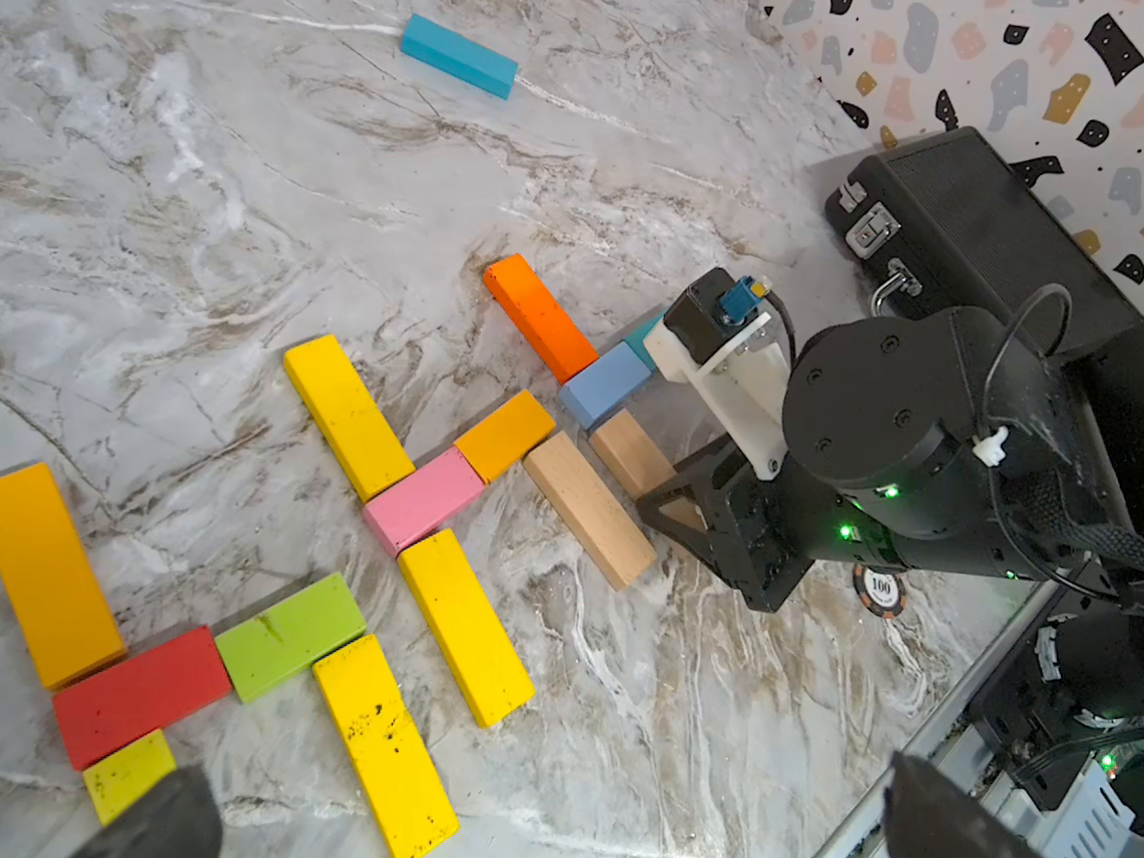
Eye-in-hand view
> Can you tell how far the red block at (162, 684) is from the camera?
Roughly 28.2 centimeters.
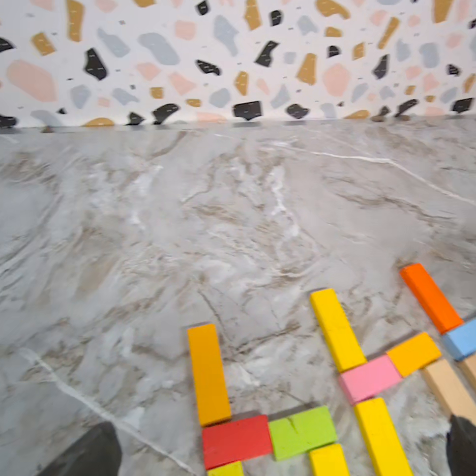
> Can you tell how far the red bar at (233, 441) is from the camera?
Roughly 29.4 centimeters.
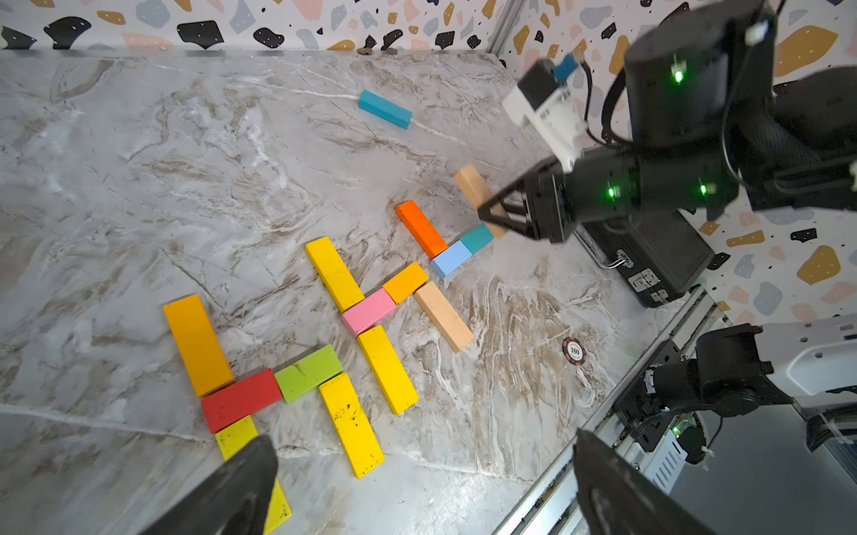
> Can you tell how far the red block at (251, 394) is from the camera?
Roughly 27.8 centimeters.
